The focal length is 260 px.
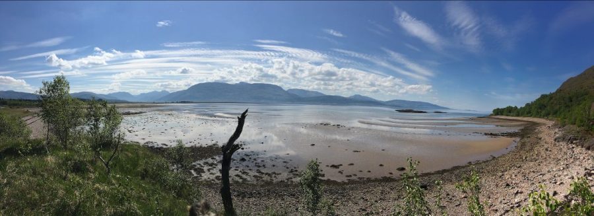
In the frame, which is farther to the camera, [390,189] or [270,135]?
[270,135]

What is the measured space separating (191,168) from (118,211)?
20918 millimetres

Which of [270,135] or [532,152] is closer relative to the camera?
[532,152]

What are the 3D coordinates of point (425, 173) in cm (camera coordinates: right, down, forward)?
(1593, 811, 3189)

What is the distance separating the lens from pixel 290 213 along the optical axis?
21.2 metres

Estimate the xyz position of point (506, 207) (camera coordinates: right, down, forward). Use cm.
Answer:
(1398, 660, 1714)

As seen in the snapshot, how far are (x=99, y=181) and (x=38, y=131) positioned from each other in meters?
63.5

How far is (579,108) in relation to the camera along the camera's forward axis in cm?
4897

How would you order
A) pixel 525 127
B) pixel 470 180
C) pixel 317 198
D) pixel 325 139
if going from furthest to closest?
pixel 525 127 > pixel 325 139 > pixel 317 198 > pixel 470 180

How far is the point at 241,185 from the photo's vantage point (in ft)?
91.5

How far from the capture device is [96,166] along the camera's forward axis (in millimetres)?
18625

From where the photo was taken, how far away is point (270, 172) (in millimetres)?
32938

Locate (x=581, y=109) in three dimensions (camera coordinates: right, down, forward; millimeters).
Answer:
(51204, 357, 46312)

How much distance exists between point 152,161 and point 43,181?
35.6 feet

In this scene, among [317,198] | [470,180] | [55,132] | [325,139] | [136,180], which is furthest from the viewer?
[325,139]

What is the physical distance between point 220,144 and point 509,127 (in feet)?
283

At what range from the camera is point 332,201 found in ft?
74.8

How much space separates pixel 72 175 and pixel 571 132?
207 feet

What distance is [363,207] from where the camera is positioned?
2188cm

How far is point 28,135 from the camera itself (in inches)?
1305

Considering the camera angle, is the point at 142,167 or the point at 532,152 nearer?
the point at 142,167

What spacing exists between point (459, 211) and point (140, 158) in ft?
94.4

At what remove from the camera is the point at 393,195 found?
78.4 feet
